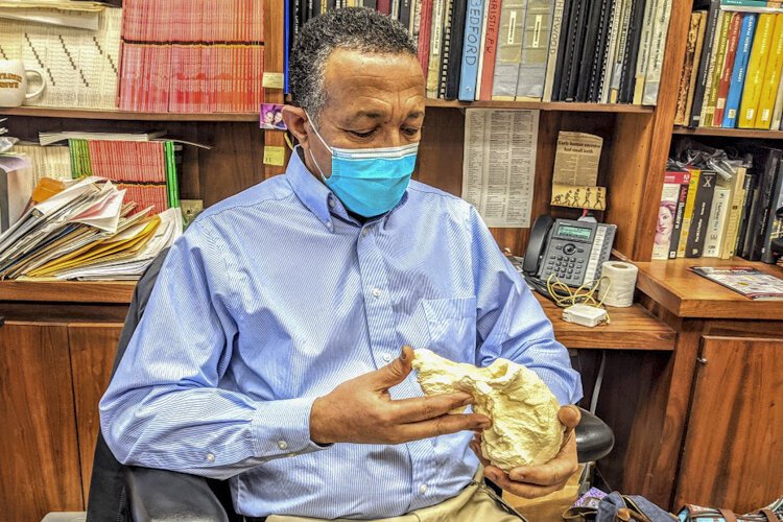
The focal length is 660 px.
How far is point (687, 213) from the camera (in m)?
1.95
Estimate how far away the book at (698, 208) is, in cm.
196.1
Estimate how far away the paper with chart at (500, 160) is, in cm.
208.0
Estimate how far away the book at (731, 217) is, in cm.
197.9
